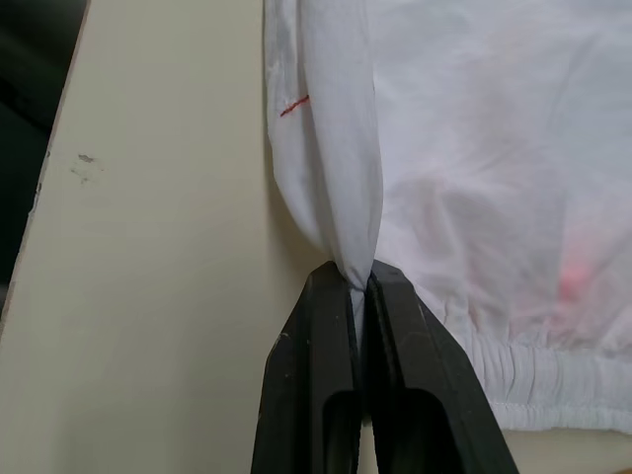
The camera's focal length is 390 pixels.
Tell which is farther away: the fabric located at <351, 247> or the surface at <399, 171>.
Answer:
surface at <399, 171>
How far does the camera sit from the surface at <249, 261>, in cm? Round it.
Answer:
12
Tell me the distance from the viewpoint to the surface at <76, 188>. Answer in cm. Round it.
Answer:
11
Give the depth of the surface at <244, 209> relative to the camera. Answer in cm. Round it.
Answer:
12
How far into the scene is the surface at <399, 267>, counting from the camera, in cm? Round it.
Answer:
10
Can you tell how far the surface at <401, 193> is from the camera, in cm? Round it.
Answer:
11
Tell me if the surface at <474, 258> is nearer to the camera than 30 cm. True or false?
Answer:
true
